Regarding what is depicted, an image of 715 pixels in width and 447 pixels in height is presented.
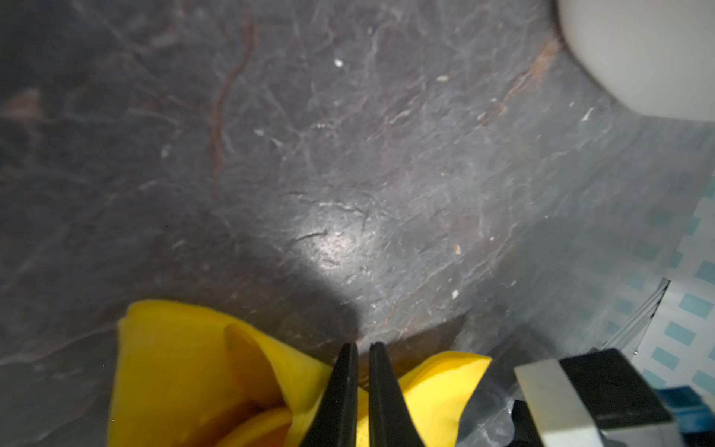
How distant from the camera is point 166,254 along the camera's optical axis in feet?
0.199

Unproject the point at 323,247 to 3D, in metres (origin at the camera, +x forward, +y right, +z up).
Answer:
(0.081, -0.013, -0.010)

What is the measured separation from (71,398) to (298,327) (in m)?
0.055

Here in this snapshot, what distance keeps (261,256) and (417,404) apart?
106mm

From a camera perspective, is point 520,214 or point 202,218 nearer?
point 202,218

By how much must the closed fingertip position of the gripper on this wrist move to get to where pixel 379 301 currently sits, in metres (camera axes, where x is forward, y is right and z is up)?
(0.007, 0.008, 0.019)

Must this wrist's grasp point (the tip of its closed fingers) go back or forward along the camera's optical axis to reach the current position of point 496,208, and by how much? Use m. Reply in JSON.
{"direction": "forward", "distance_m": 0.025}

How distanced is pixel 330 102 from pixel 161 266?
57 millimetres

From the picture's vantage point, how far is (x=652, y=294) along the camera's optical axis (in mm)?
395

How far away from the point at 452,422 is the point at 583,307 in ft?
0.615

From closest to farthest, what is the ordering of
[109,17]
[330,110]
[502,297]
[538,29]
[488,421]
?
[109,17]
[330,110]
[538,29]
[502,297]
[488,421]

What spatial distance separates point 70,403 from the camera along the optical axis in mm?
61

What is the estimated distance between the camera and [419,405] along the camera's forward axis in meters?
0.123

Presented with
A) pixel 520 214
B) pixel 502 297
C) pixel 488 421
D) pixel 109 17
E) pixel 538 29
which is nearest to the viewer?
pixel 109 17

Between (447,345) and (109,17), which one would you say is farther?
(447,345)

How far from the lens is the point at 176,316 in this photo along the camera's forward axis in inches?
2.48

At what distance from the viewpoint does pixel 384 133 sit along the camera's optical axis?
7.8 centimetres

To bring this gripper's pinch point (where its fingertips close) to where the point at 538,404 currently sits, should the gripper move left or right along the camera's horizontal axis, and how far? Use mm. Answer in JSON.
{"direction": "right", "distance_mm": 78}

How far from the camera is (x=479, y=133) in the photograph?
3.85 inches

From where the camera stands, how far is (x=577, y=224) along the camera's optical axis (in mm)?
170

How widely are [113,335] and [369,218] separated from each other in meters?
0.073

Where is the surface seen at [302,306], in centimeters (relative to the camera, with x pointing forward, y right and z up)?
(8.4, -2.0, -2.9)

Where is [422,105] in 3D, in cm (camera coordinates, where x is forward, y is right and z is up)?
(8.2, 2.0, 3.4)

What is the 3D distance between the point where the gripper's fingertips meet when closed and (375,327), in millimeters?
15

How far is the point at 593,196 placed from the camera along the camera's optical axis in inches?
6.61

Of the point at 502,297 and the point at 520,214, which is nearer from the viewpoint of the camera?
the point at 520,214

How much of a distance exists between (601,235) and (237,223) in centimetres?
26.3
